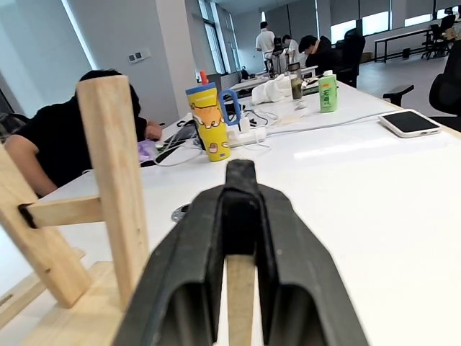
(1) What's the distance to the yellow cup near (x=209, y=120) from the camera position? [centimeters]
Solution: About 59.3 cm from the camera.
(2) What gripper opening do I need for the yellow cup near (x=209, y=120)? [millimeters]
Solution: Approximately 74 mm.
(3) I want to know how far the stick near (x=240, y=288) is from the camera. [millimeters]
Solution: It's roughly 87 mm from the lens.
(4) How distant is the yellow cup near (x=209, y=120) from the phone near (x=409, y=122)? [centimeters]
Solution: Estimated: 48.6 cm.
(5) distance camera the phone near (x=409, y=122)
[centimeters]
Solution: I'd estimate 51.3 cm.
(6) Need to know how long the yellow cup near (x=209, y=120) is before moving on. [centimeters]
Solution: Looks like 20.4 cm.
